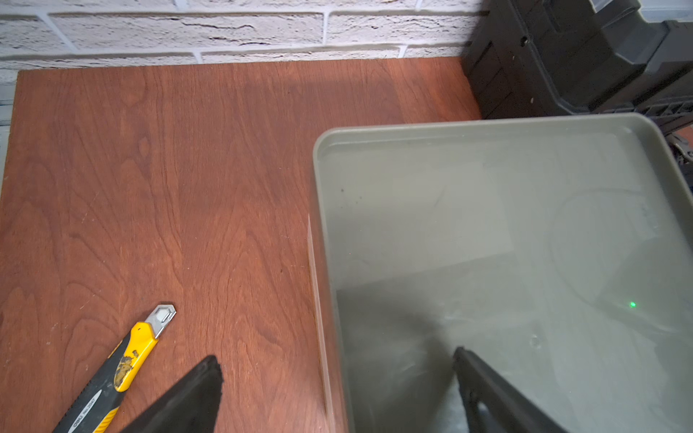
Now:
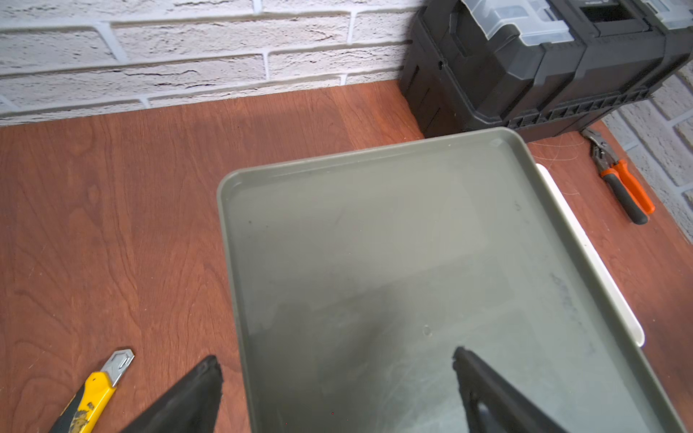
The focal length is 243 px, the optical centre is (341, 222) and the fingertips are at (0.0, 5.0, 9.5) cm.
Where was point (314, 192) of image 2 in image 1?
[412, 166]
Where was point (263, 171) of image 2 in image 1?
[361, 133]
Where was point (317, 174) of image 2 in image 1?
[417, 145]
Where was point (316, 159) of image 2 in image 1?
[420, 126]
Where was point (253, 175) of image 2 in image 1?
[349, 137]
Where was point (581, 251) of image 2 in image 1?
out of view
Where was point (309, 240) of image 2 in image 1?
[406, 220]
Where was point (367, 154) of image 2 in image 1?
[476, 128]
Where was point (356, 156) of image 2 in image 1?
[462, 129]
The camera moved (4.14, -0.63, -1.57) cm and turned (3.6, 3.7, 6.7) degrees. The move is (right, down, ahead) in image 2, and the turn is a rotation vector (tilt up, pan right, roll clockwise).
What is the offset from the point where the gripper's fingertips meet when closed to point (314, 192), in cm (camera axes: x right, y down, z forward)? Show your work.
Match in image 1: (412, 166)
Lens distortion: small
Without the rotation = (412, 166) rotated by (-3.6, -3.7, -6.7) degrees = (389, 176)
Shift in x = 389 - 314 = 75 px
Pixels from centre = 389 - 341 = 48 px
Depth = (focal length * move right - pixels from centre * move ahead) / shift = (243 * 4.14 - 48 * (-1.57)) / 75 = (1006.02 - (-75.36)) / 75 = 1081.38 / 75 = 14.4 cm
Right of the camera = (x - centre x) * depth / focal length = (314 - 341) * 14.4 / 243 = -1.6 cm
Down from the camera = (y - centre y) * depth / focal length = (192 - 222) * 14.4 / 243 = -1.8 cm
From the fingertips = (right, down, depth) - fingertips = (-1.6, -1.8, 14.4) - (0.0, 5.0, 9.5) = (-1.6, -6.8, 4.9) cm
Is that point where the fingertips would close? no
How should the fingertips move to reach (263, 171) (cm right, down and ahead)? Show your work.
Match in image 1: (361, 133)
Lens distortion: small
Without the rotation = (361, 133) rotated by (-3.6, -3.7, -6.7) degrees = (336, 149)
Shift in x = 336 - 263 = 73 px
Pixels from centre = 336 - 341 = -5 px
Depth = (focal length * move right - pixels from centre * move ahead) / shift = (243 * 4.14 - (-5) * (-1.57)) / 73 = (1006.02 - 7.85) / 73 = 998.17 / 73 = 13.7 cm
Right of the camera ~ -4.4 cm
Down from the camera ~ -2.7 cm
From the fingertips = (right, down, depth) - fingertips = (-4.4, -2.7, 13.7) - (0.0, 5.0, 9.5) = (-4.4, -7.7, 4.2) cm
Is that point where the fingertips would close? no
